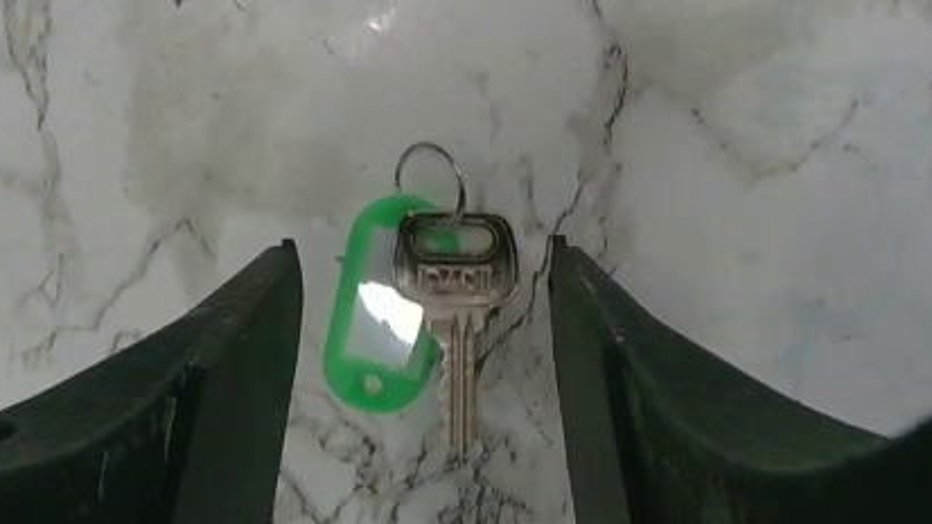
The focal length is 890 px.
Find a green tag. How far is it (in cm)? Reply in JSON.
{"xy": [380, 353], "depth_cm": 18.7}
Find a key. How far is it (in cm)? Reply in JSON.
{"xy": [461, 285], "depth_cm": 17.5}
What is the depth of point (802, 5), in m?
0.155
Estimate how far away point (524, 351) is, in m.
0.181
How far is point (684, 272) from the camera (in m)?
0.170
